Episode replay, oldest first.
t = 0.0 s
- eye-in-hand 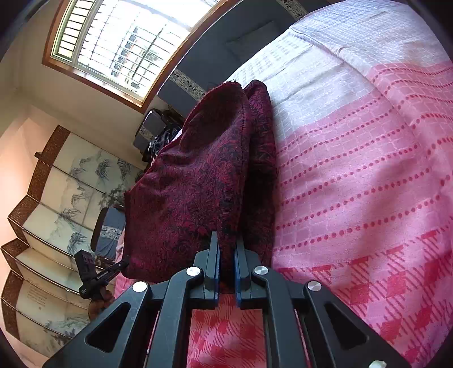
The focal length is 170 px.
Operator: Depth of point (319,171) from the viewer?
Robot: 126mm
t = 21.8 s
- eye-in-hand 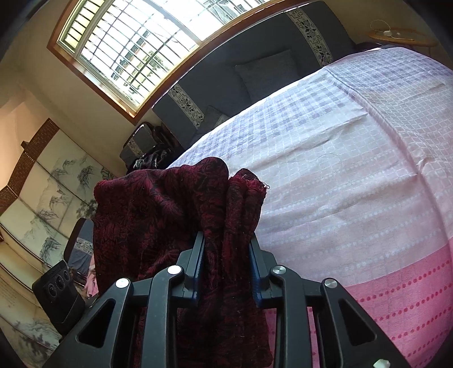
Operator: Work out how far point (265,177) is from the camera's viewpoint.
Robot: 237mm
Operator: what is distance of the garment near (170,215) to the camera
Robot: 117mm
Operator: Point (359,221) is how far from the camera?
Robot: 120mm
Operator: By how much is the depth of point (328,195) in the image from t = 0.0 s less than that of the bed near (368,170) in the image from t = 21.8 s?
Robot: 22mm
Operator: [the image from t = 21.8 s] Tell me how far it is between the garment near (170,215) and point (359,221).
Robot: 158mm
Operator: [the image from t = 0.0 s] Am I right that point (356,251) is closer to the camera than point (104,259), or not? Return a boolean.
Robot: True
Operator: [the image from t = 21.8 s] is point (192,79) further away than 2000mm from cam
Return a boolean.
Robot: False
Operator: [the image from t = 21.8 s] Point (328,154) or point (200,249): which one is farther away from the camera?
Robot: Point (328,154)
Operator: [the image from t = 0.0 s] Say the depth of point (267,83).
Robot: 263mm
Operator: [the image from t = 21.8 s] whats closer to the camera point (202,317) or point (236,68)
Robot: Point (202,317)
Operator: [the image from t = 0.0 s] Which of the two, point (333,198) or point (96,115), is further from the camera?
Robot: Point (96,115)
